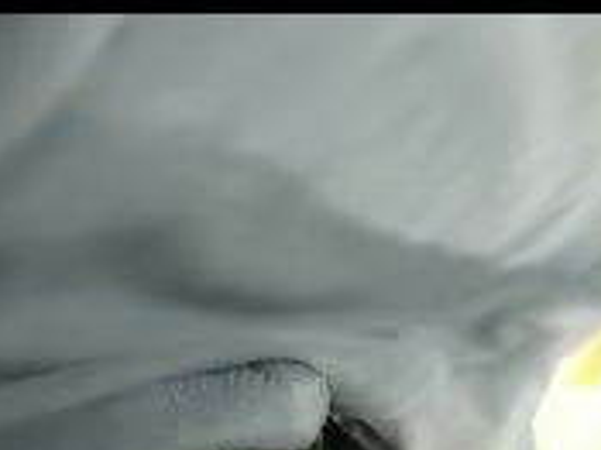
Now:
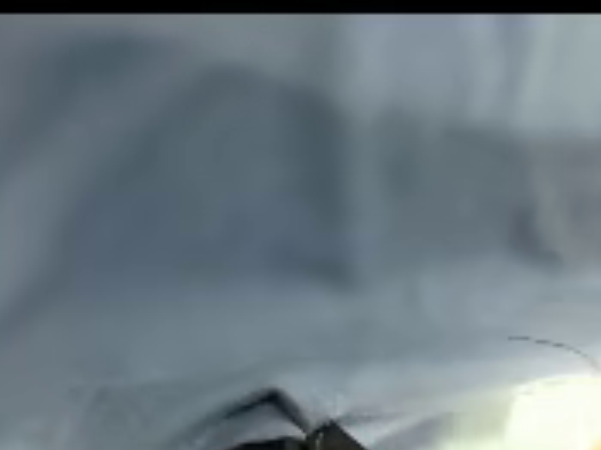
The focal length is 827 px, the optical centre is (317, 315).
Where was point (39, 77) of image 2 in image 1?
out of view
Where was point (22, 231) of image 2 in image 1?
out of view
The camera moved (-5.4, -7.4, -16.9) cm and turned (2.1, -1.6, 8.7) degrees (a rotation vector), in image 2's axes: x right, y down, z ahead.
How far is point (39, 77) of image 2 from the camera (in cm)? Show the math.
In image 1: out of view, so can't triangulate
Estimated depth ≈ 19.0 cm
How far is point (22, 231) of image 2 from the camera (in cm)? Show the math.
In image 1: out of view, so can't triangulate
Estimated depth ≈ 20.5 cm
